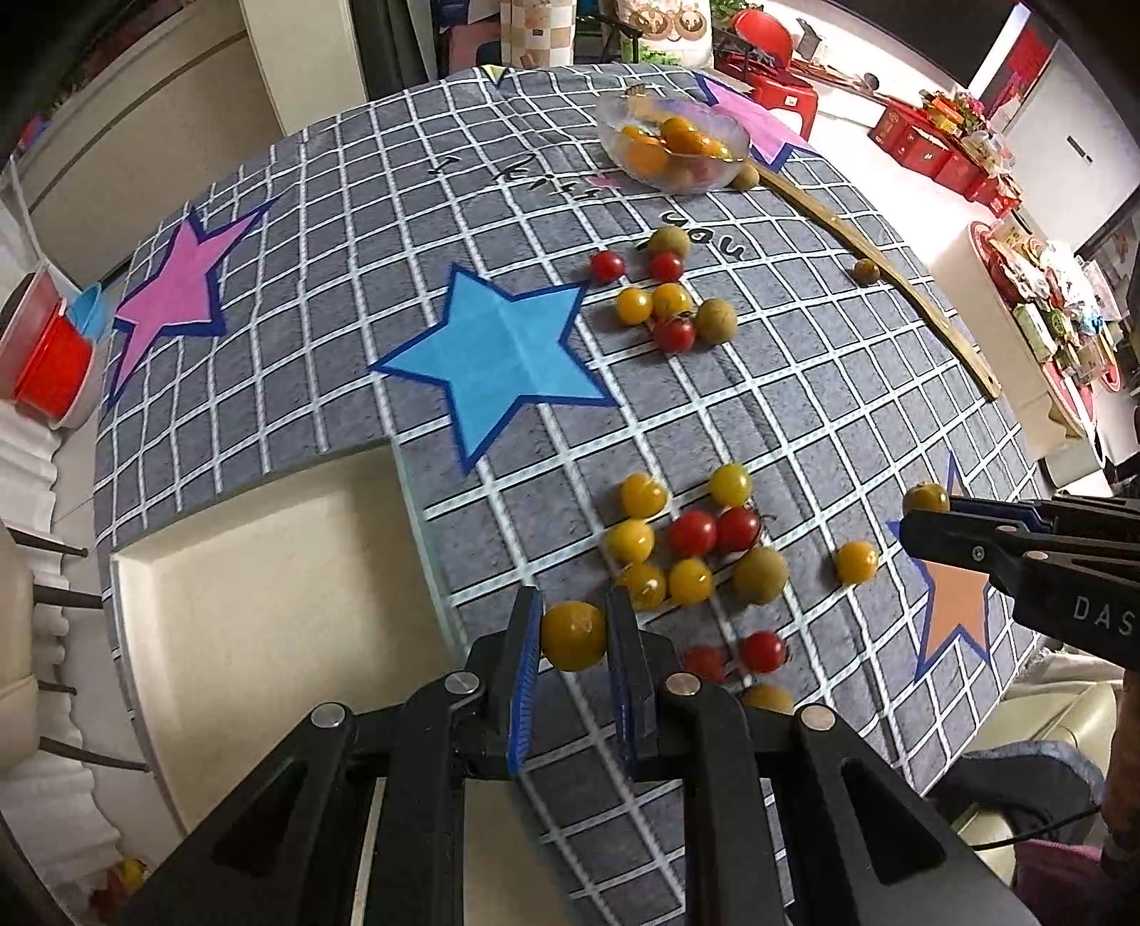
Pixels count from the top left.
The red tomato near (695, 532) and the small yellow tomato near (631, 541) are 3.0 centimeters apart.
From the image, the width of the red tomato near (695, 532) is estimated at 2.2 centimeters.
Between the yellow cherry tomato near (571, 635) and the small yellow tomato near (631, 541), the nearer to the camera turns out to be the yellow cherry tomato.
The small yellow tomato near (631, 541) measures 2.1 centimeters across.
